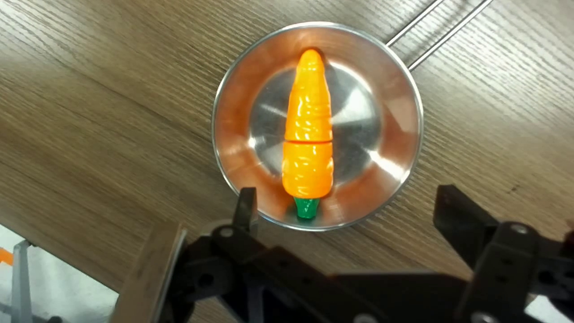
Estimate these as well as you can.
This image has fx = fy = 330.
Input: Can you work out the 3D position of the orange carrot relative to the camera? Please use x right, y down, z forward and give the numbers in mm.
Output: 14, -25, 199
